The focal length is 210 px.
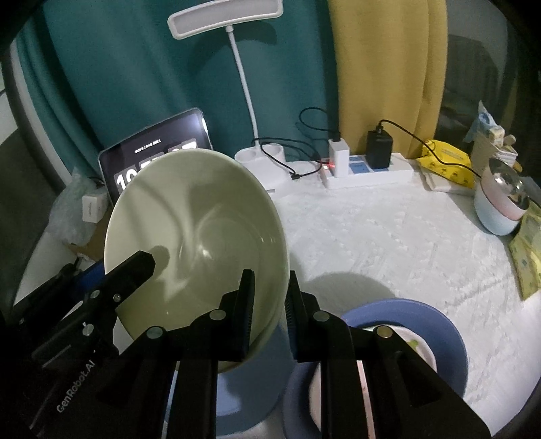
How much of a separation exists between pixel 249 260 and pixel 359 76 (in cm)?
33.4

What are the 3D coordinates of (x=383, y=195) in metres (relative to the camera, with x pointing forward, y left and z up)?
(0.338, -0.211, 0.046)

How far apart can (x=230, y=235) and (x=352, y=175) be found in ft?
0.938

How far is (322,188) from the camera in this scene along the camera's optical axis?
14.90 inches

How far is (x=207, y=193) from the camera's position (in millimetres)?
134

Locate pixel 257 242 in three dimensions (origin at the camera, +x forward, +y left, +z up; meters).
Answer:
(0.142, 0.007, -0.015)

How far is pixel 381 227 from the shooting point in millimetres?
296

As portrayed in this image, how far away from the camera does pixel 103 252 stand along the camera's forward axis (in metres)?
0.345

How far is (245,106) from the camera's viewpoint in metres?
0.335

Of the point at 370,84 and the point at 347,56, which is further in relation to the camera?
the point at 370,84

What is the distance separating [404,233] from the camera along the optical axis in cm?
27.9

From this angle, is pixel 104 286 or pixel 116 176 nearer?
pixel 104 286

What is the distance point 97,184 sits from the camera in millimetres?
375

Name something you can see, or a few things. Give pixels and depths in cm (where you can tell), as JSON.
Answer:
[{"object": "power strip", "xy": [369, 172], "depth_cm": 34.8}, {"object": "bench", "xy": [389, 243], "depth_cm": 27.6}, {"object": "yellow wipes pack", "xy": [447, 158]}]

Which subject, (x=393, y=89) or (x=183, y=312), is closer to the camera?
(x=183, y=312)

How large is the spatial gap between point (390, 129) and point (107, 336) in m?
0.476

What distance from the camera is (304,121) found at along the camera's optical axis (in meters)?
0.371

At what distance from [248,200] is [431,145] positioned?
422 millimetres
